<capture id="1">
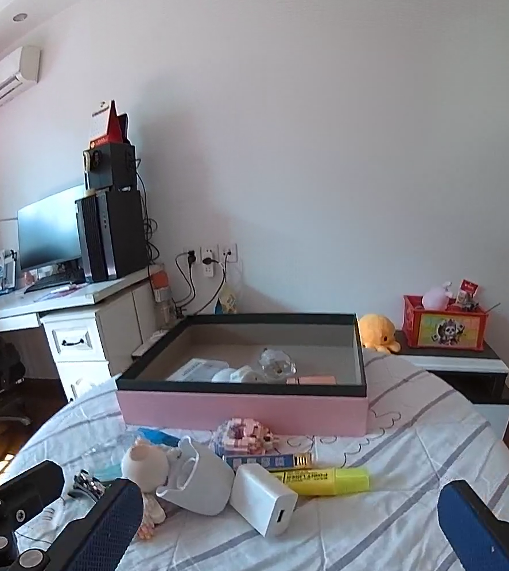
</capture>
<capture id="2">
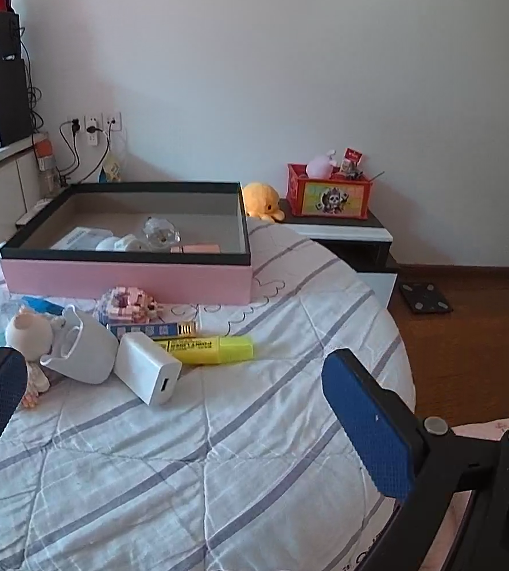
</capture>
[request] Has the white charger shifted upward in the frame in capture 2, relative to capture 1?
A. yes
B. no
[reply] A
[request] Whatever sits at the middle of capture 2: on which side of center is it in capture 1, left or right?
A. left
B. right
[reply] B
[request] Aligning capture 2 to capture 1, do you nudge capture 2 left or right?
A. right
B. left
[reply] A
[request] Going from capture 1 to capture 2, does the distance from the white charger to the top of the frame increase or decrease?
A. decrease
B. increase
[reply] A
